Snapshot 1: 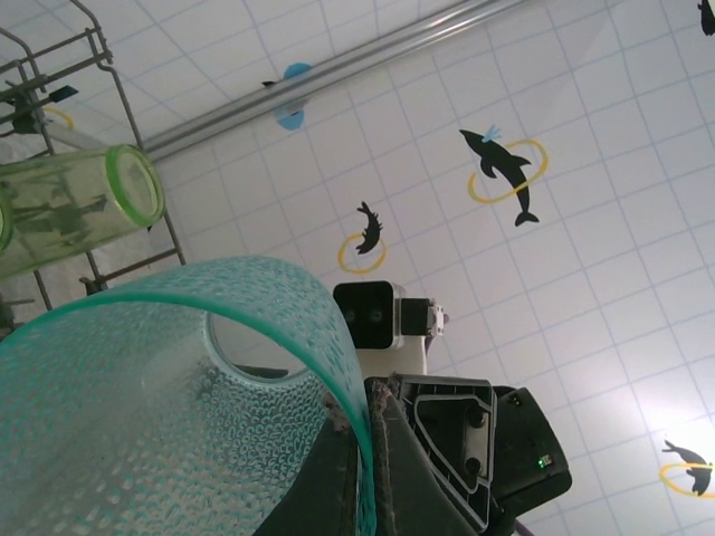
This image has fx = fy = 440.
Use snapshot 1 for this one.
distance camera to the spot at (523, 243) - 700 mm.
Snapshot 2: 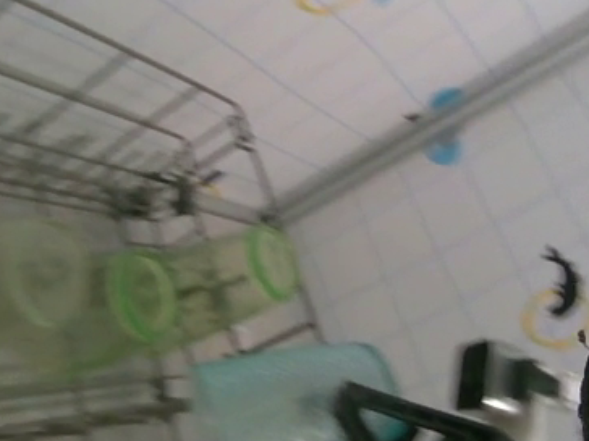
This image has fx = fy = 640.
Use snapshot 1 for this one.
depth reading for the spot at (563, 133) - 692 mm.
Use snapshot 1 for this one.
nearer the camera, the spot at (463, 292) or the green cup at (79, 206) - The green cup at (79, 206).
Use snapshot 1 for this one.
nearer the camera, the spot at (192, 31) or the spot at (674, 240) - The spot at (192, 31).
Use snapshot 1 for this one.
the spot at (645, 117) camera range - 681 mm.
